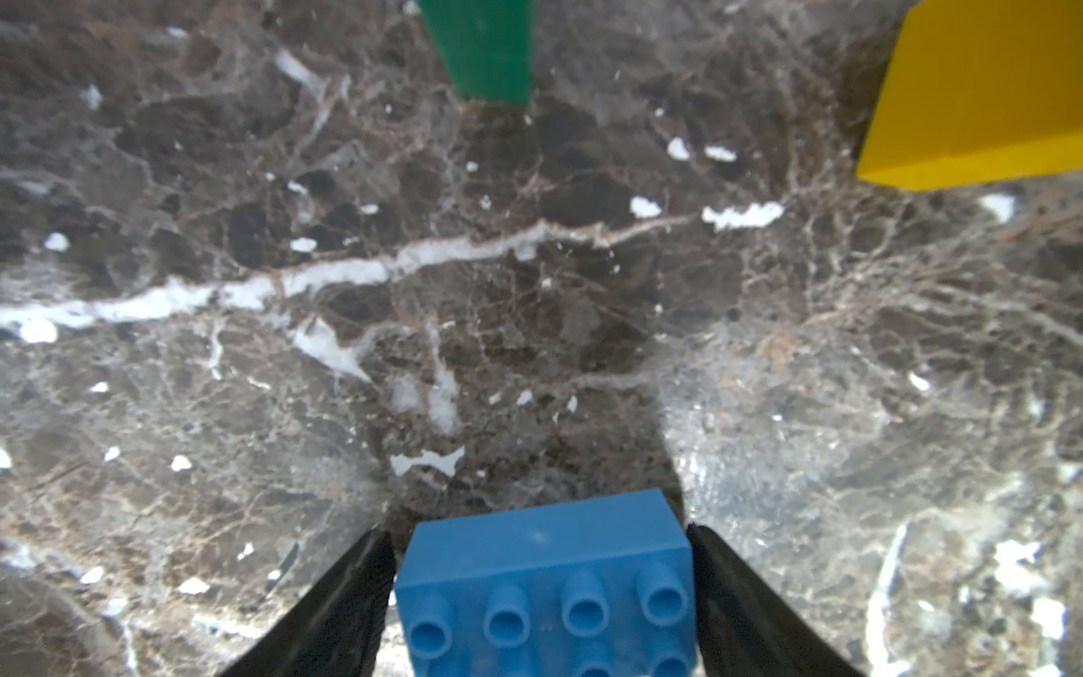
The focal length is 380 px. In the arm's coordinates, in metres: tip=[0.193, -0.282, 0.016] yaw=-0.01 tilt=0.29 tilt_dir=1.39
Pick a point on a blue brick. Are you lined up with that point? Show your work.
Blue brick: pixel (545, 585)
Going straight down, the gripper lands at: (532, 543)
Offset right in the picture ≈ 0.002 m
Offset up in the picture ≈ 0.004 m
Picture right, in the arm's axes = (cos(yaw), sin(yaw)) = (cos(-0.01), sin(-0.01)) = (1.000, -0.010)
Picture up, in the arm's axes = (-sin(yaw), cos(yaw)) = (0.010, 1.000)
Move = offset right · picture right + offset up · picture up = 0.002 · (1.000, -0.010) + 0.004 · (0.010, 1.000) = (0.002, 0.004) m
Target = tip + move = (0.193, -0.282) + (0.002, 0.004) = (0.195, -0.278) m
Distance to move = √(0.002² + 0.004²) = 0.004 m
Lined up (within 0.02 m)? 0.004 < 0.02, so yes
